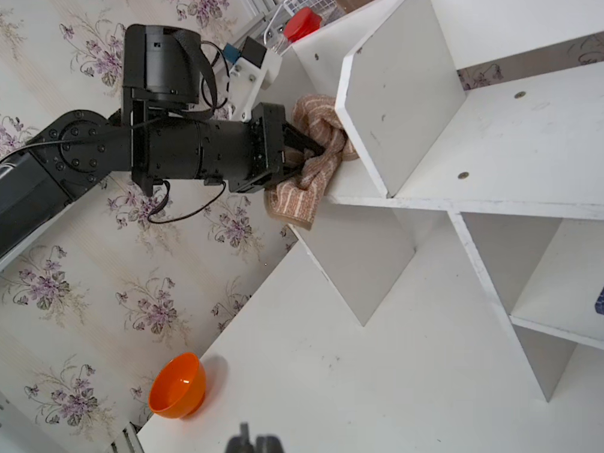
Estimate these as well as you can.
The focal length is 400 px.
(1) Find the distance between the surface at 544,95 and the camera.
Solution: roughly 35 cm
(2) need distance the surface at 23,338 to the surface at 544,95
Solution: roughly 77 cm
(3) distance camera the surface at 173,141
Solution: roughly 35 cm
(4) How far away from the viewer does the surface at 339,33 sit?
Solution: roughly 46 cm
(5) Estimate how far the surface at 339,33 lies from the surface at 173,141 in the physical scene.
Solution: roughly 23 cm
